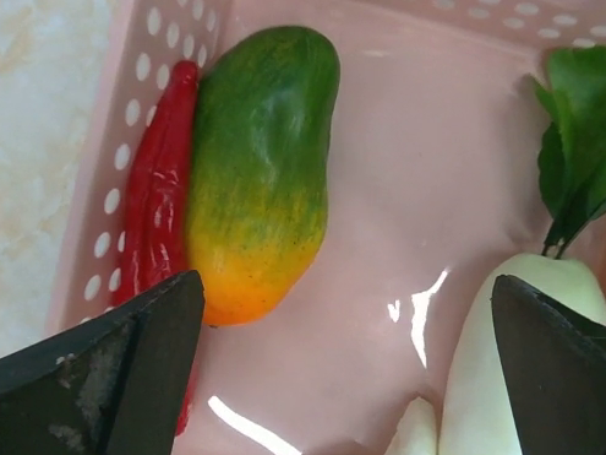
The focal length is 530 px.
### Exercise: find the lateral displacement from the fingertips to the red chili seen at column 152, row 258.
Left by 6.5 centimetres.

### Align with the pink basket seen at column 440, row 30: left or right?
Right.

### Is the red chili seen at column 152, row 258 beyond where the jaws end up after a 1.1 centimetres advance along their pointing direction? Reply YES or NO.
YES.

